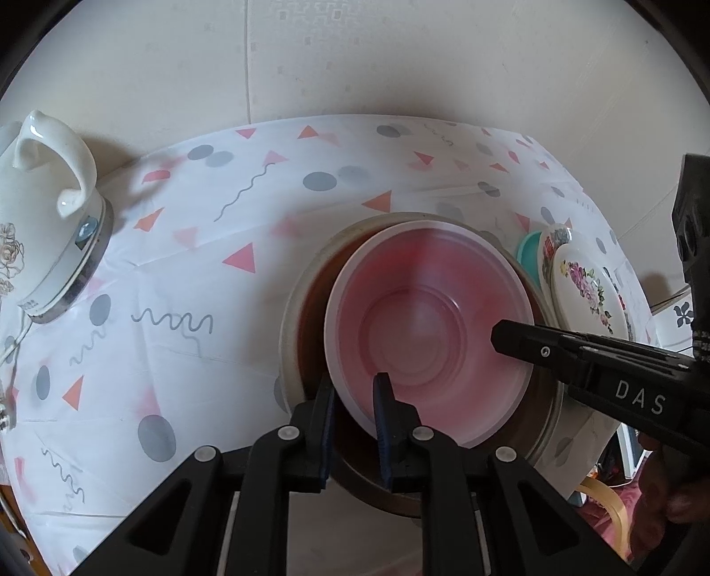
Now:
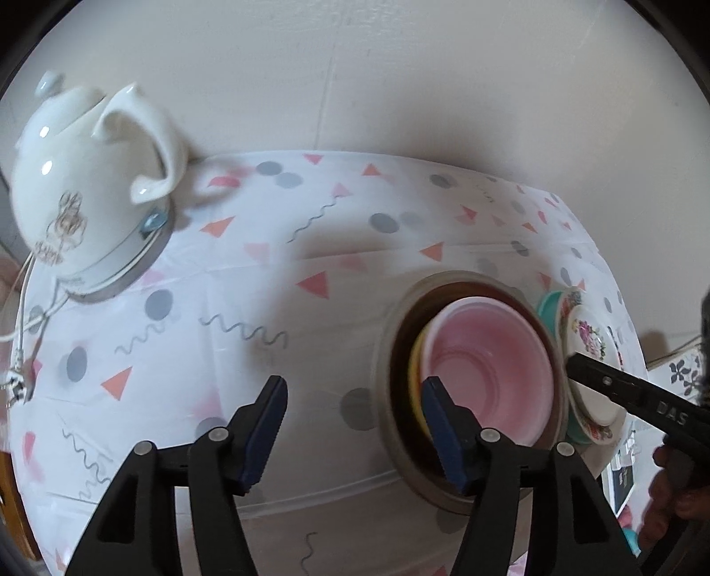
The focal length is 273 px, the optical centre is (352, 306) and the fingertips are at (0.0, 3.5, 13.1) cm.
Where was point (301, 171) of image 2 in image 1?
[232, 147]
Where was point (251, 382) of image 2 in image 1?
[181, 372]
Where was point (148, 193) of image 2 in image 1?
[71, 205]
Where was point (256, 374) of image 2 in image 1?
[185, 363]
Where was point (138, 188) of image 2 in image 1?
[62, 203]
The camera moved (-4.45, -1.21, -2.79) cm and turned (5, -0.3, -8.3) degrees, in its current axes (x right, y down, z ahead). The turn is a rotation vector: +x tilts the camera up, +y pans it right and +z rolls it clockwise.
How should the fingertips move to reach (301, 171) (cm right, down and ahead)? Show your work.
In image 1: (232, 147)
Lens distortion: too large to triangulate
Depth: about 27.7 cm
Right of the camera: about -5.8 cm
Down from the camera: about -15.3 cm
Offset = (right, down, depth) - fingertips = (-5.8, -15.3, 27.7) - (0.0, 3.5, 13.1) = (-5.8, -18.8, 14.6) cm
Would the fingertips close on that exact spot? no
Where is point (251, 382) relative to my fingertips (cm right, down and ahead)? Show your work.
In image 1: (181, 372)
Lens distortion: too large to triangulate
Depth: about 16.6 cm
Right of the camera: about -6.6 cm
Down from the camera: about 5.0 cm
Offset = (right, down, depth) - fingertips = (-6.6, 5.0, 16.6) - (0.0, 3.5, 13.1) = (-6.6, 1.5, 3.5) cm
Would the fingertips close on that exact spot? no
